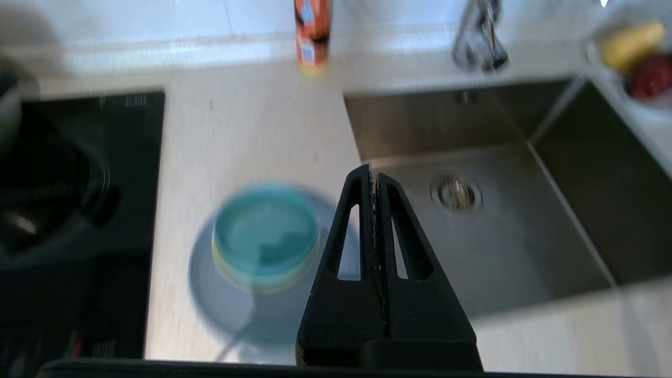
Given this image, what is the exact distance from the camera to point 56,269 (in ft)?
1.309

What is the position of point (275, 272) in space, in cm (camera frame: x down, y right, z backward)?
(8.2, -6.4, -35.5)

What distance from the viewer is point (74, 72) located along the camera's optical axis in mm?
552

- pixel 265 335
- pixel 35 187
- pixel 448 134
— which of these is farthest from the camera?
pixel 448 134

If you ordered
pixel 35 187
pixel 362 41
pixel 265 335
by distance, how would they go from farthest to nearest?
pixel 362 41, pixel 35 187, pixel 265 335

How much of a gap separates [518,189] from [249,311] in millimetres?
660

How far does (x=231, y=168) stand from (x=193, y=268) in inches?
6.14

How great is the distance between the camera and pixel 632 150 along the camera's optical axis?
1.974 feet

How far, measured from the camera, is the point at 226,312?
0.375m

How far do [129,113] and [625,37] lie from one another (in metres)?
0.876

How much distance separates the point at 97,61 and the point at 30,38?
85 mm

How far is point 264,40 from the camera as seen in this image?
0.584 m

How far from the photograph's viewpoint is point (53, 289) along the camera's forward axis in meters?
0.388

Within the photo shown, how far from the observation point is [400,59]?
0.651 meters

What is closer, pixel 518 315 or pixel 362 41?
pixel 518 315

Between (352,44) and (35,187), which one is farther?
(352,44)

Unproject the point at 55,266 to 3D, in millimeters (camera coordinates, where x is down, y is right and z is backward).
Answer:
(86, -334, -400)

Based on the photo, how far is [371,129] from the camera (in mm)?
687

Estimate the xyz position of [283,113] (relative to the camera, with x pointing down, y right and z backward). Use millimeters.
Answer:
(-131, -86, -552)

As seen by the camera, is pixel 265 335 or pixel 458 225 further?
pixel 458 225

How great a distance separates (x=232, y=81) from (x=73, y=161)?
265mm

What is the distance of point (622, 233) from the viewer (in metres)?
0.633

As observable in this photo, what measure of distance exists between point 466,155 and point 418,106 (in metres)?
0.227
